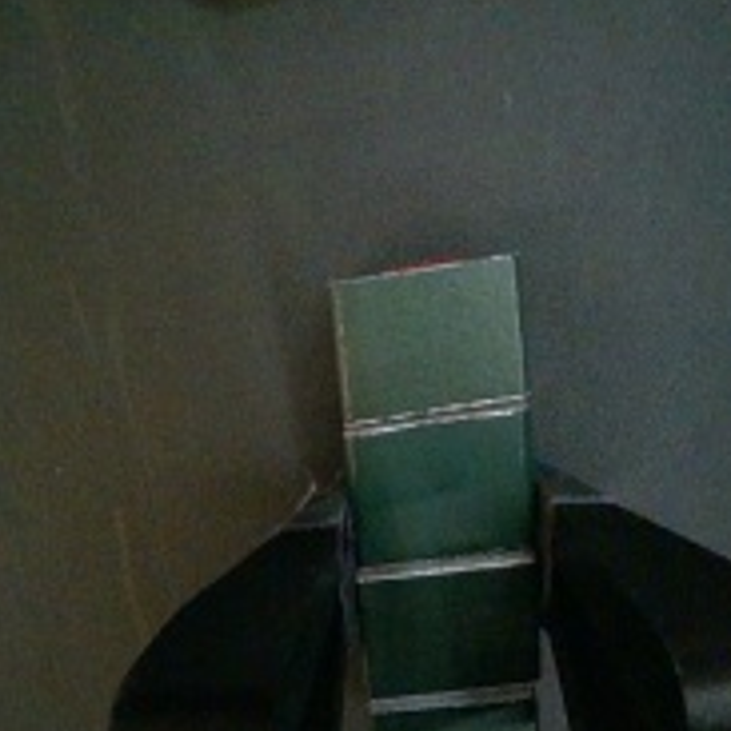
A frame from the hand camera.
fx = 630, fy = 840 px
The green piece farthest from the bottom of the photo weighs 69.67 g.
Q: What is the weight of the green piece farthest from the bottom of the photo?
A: It weighs 69.67 g.
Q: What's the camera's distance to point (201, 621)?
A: 8.6 centimetres
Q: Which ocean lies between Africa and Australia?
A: The Indian Ocean
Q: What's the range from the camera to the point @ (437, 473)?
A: 12.8 centimetres
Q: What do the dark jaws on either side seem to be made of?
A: They seem to be made of hard plastic.
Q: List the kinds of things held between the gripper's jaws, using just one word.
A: Blocks
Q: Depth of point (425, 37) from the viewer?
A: 16.1 centimetres
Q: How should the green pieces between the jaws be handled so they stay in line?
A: Grip them gently and evenly from both sides, and move them slowly.
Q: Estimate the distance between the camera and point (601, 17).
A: 15.8 centimetres
